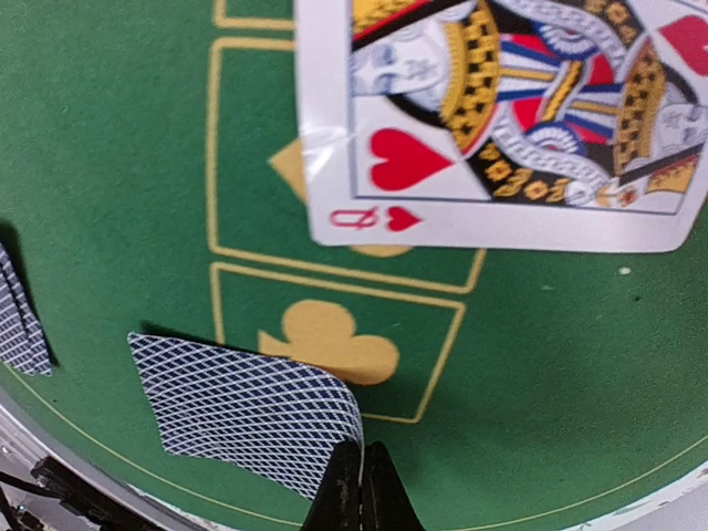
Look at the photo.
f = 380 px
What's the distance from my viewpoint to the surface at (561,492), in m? around 0.124 m
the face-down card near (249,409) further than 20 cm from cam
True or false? false
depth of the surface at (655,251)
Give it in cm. around 6.6 cm
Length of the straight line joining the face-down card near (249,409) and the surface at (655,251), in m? around 0.112 m
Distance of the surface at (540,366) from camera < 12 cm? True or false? true
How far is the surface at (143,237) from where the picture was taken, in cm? around 7.6 cm
